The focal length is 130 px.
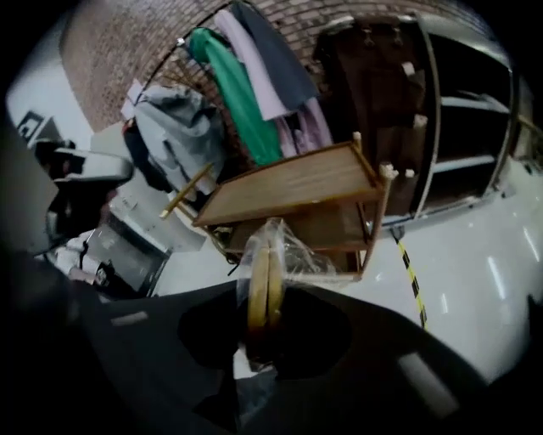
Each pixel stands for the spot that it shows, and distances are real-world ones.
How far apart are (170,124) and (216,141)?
1.048 feet

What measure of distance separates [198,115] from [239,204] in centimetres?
75.4

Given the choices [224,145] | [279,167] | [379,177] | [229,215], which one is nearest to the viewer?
[379,177]

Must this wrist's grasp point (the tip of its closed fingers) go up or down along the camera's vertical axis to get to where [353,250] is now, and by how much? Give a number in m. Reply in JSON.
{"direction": "down", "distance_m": 0.065}

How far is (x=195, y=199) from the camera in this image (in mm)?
790

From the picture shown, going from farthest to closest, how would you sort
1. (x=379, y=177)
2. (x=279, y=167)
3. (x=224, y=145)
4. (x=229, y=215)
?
(x=224, y=145)
(x=279, y=167)
(x=229, y=215)
(x=379, y=177)

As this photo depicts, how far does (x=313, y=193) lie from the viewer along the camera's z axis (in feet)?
1.00

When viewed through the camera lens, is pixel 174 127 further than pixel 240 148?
No

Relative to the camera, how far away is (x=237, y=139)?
89.5cm

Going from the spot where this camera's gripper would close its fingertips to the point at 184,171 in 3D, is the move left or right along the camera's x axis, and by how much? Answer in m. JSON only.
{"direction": "left", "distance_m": 0.492}

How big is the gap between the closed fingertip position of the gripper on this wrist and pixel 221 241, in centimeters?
65.7

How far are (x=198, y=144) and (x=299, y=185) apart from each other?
2.349 ft

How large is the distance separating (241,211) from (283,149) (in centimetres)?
38.4

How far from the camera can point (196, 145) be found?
2.174 feet

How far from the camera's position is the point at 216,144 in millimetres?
768

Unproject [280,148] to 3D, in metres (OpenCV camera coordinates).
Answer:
(0.035, -0.285, 0.497)

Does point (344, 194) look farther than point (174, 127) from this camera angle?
No

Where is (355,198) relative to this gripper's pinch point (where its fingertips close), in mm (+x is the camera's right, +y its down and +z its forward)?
(177, -90, 127)

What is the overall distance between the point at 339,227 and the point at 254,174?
423 millimetres

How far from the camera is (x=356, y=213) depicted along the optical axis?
462 millimetres

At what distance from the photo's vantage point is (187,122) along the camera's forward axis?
0.61 m

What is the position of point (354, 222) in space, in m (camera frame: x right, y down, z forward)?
(0.317, 0.022, 0.445)

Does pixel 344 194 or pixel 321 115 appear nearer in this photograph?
pixel 344 194

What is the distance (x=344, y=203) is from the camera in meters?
0.24

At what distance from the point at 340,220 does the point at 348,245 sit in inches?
4.49

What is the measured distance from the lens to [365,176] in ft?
0.86

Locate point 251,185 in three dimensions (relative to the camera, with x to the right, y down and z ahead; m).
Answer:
(-0.082, -0.124, 0.500)
